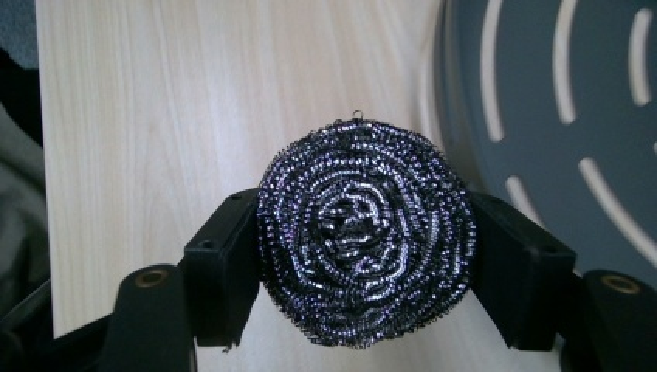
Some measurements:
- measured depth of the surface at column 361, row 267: 68 mm
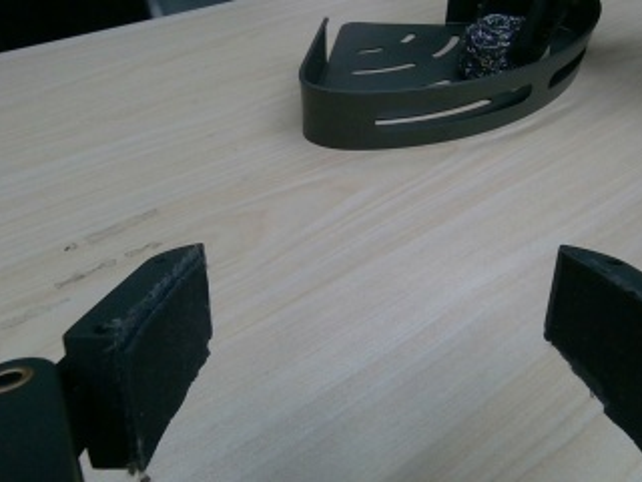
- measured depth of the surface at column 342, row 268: 216 mm
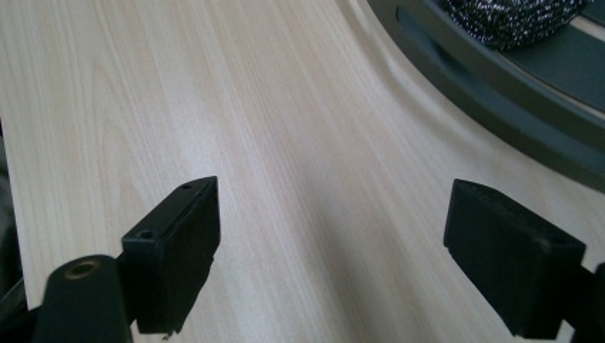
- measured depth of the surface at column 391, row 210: 146 mm
